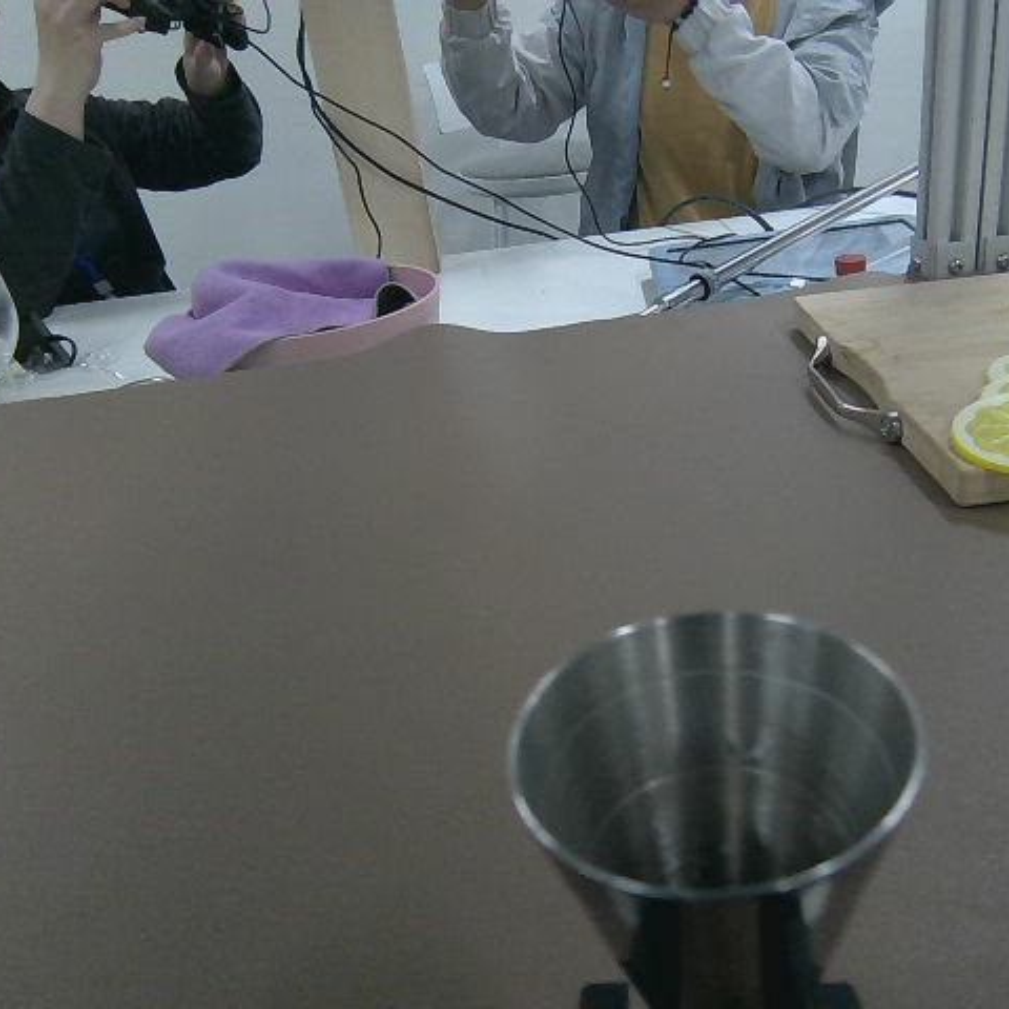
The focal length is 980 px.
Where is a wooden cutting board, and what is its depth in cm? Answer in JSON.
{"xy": [919, 345], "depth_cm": 49.2}
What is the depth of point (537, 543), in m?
0.387
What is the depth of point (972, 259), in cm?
62.1
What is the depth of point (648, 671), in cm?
13.9
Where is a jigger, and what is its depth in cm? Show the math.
Position in the image: (717, 768)
Edges: (619, 961), (783, 616)
Size in pixels = √((783 − 619)² + (961 − 616)²) = 382 px
True size ≈ 5.0 cm
Depth = focal length × true size ÷ size in pixels = 980 × 5.0 ÷ 382 = 12.8 cm
